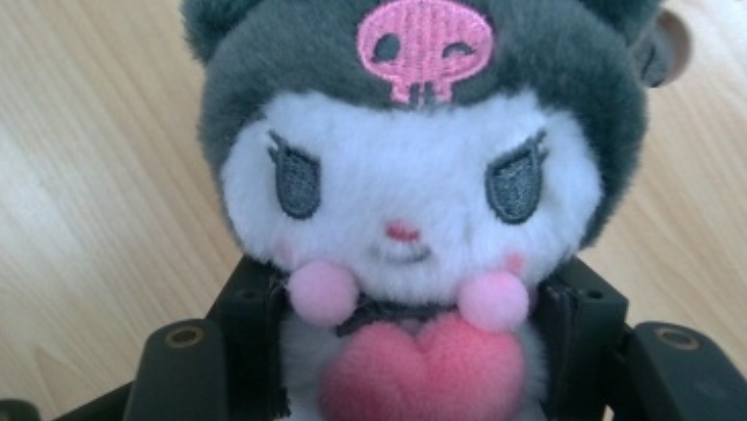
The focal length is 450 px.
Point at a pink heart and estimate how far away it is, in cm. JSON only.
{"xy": [419, 393], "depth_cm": 6.8}
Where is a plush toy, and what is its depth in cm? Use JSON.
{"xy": [423, 123], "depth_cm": 6.7}
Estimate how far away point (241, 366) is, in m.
0.07
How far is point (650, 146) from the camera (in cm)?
27.4
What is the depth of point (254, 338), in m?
0.07
